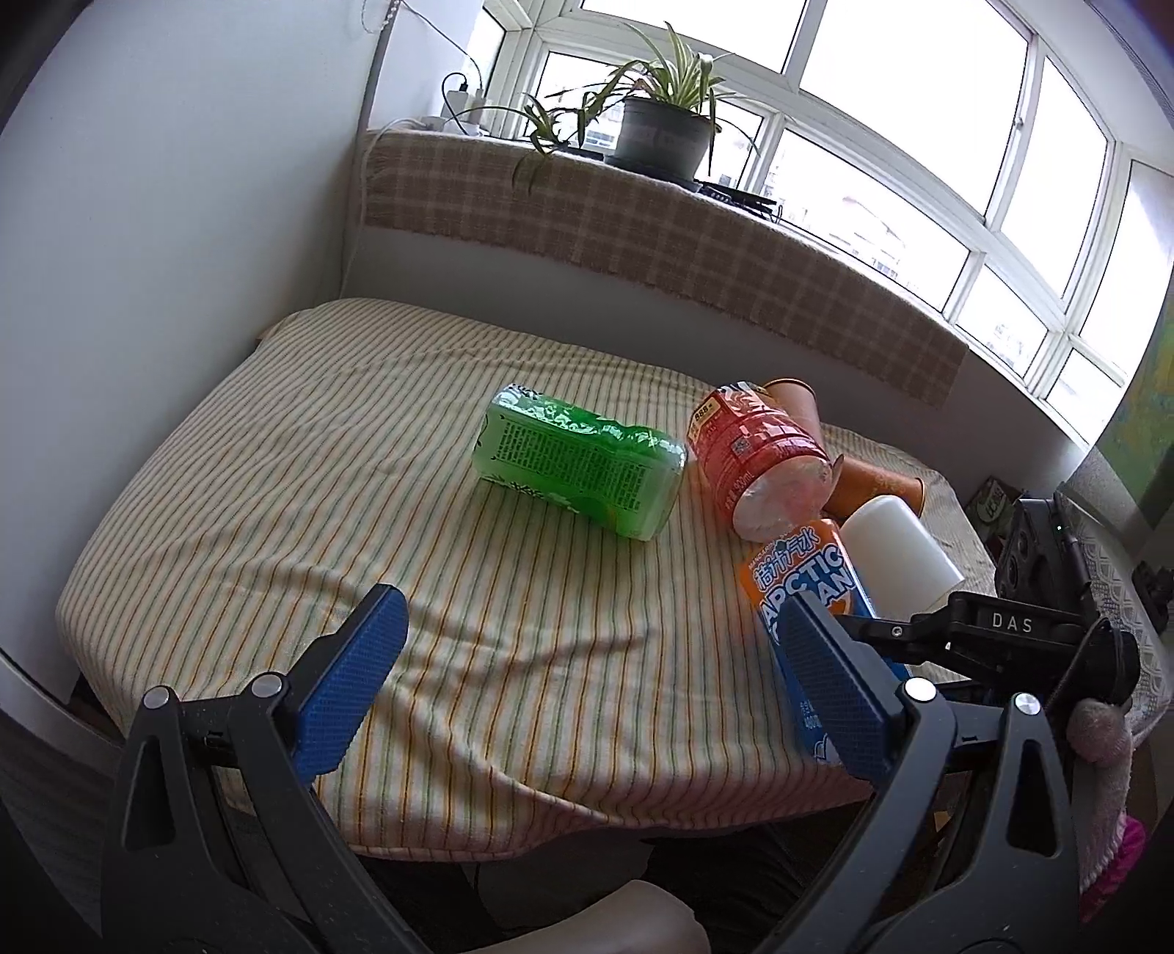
With the camera at the origin and axes x right, y down, z forward, what are the coordinates of the green bottle in millimeters?
(-27, -12, 252)
Relative to the camera, where is the white cup? Axes are x right, y down, z forward; units are millimeters.
(214, 73, 244)
